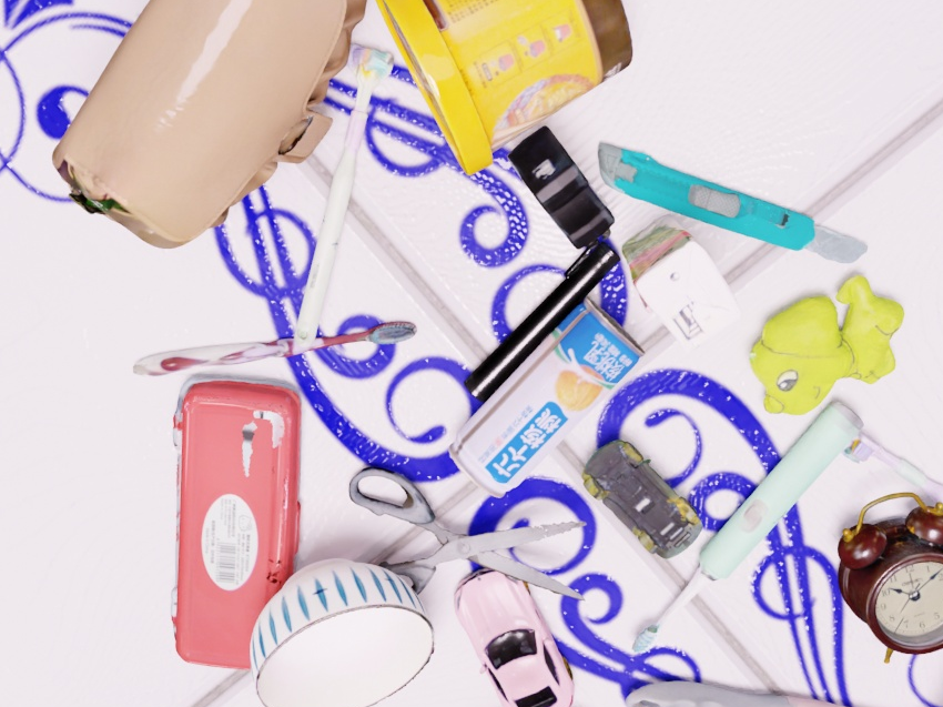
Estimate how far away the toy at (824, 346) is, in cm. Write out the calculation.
Opposite edges: (757, 378), (903, 310)
Real span across the view ≈ 10.5 cm
Span in pixels = √((903 - 757)² + (378 - 310)²) = 161 px
Focal length ≈ 1020 px
Distance from the camera = focal length × real span / span in pixels = 1020 × 10.5 / 161 = 66.5 cm
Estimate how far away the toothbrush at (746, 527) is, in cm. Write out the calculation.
Opposite edges: (854, 411), (632, 650)
Real span across the view ≈ 22.3 cm
Span in pixels = √((854 - 632)² + (650 - 411)²) = 326 px
Distance from the camera = focal length × real span / span in pixels = 1020 × 22.3 / 326 = 69.8 cm
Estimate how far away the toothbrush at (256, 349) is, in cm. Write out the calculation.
Opposite edges: (133, 367), (415, 330)
Real span across the view ≈ 18.6 cm
Span in pixels = √((415 - 133)² + (367 - 330)²) = 284 px
Distance from the camera = focal length × real span / span in pixels = 1020 × 18.6 / 284 = 66.8 cm
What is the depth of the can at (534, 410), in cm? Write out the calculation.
Opposite edges: (616, 324), (468, 475)
Real span across the view ≈ 13.7 cm
Span in pixels = √((616 - 468)² + (475 - 324)²) = 211 px
Distance from the camera = focal length × real span / span in pixels = 1020 × 13.7 / 211 = 66.2 cm
